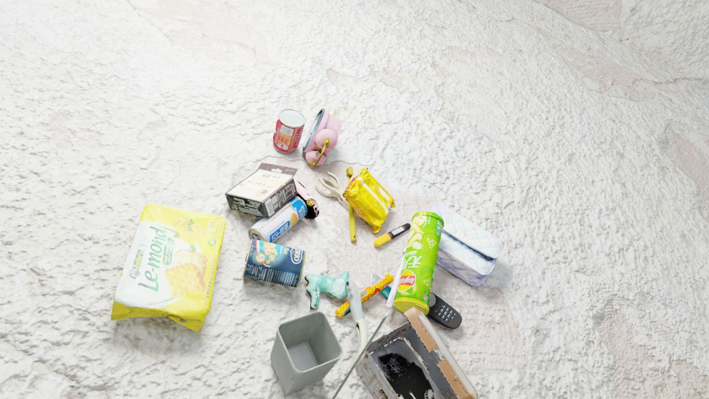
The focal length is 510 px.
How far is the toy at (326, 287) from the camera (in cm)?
101.7
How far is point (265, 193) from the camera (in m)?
1.064
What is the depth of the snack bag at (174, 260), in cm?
93.1
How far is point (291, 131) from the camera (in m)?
1.201
